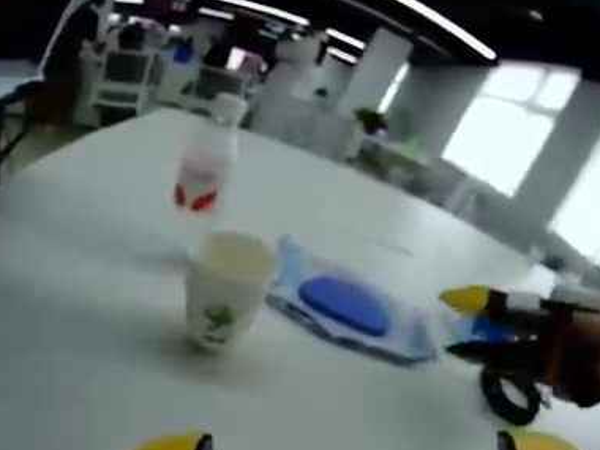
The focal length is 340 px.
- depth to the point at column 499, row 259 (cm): 99.4
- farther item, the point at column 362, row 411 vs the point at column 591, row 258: point at column 591, row 258
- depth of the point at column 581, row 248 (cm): 199.8
